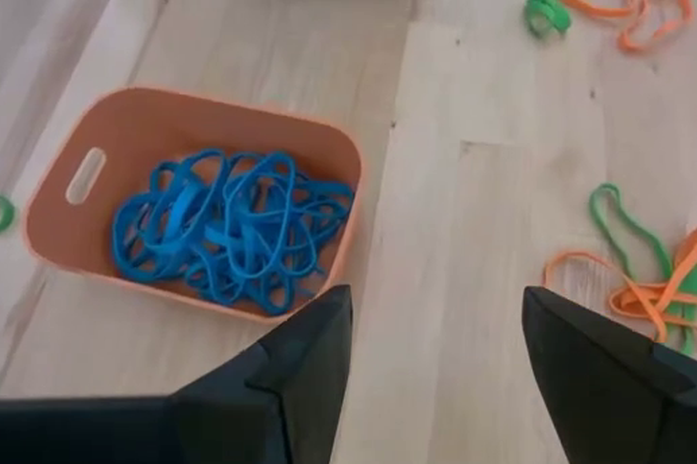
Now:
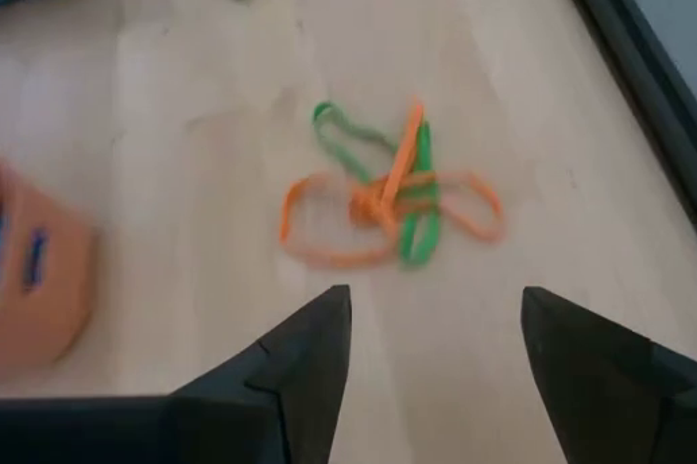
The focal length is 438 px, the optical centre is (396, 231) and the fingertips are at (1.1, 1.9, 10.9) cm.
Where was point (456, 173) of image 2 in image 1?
out of view
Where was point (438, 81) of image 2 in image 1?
out of view
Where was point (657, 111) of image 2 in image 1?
out of view
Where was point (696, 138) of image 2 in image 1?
out of view
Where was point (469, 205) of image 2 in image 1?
out of view
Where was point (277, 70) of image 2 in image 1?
[562, 129]
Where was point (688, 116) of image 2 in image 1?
out of view
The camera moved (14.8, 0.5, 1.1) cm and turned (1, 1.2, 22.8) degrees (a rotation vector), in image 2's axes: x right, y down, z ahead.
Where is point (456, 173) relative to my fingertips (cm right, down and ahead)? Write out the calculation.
Same point in image 1: out of view, so can't triangulate
Estimated depth ~ 23.8 cm
Right of the camera = (x - centre x) * depth / focal length = (456 - 396) * 23.8 / 438 = 3.3 cm
Down from the camera = (y - centre y) * depth / focal length = (173 - 231) * 23.8 / 438 = -3.2 cm
Offset = (right, down, depth) - fingertips = (3.3, -3.2, 23.8) - (1.1, 1.9, 10.9) = (2.2, -5.1, 12.9) cm
Is that point where the fingertips would close? no
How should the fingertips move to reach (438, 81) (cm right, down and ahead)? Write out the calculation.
Same point in image 1: out of view, so can't triangulate
Estimated depth ~ 26.1 cm
Right of the camera = (x - centre x) * depth / focal length = (438 - 396) * 26.1 / 438 = 2.5 cm
Down from the camera = (y - centre y) * depth / focal length = (81 - 231) * 26.1 / 438 = -8.9 cm
Offset = (right, down, depth) - fingertips = (2.5, -8.9, 26.1) - (1.1, 1.9, 10.9) = (1.4, -10.8, 15.2) cm
Is that point where the fingertips would close? no
